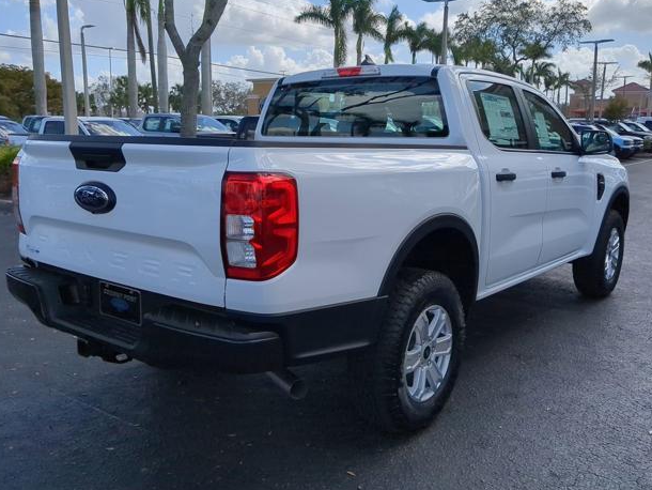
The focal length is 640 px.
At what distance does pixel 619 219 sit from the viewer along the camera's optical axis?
5872 mm

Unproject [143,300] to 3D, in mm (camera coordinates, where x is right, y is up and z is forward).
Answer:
(-792, -239, 2772)

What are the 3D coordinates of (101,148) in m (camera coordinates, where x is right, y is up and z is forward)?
(-1.00, 0.43, 2.84)

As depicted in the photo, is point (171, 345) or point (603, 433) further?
point (603, 433)

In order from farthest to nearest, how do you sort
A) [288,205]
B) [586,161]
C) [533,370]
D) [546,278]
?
[546,278], [586,161], [533,370], [288,205]

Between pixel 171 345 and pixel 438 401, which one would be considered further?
pixel 438 401

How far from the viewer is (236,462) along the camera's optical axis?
120 inches

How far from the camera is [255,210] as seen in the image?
7.89 feet

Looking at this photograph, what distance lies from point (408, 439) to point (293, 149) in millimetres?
1650

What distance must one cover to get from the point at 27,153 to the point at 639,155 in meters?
34.0

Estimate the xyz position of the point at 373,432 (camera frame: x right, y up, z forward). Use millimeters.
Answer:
(248, -976, 3314)

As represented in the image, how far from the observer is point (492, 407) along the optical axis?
3.65m

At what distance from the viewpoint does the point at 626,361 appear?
4344 mm

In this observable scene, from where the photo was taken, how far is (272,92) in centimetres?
489

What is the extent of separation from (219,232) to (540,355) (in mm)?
2878

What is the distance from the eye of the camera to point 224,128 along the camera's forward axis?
18446 mm

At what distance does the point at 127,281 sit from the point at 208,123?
16195 mm

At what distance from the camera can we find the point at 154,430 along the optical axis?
3.38 m

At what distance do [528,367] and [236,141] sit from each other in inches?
108

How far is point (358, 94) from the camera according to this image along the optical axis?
13.9ft

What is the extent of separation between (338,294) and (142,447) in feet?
4.46

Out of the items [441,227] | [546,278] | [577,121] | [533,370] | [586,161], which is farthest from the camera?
[577,121]
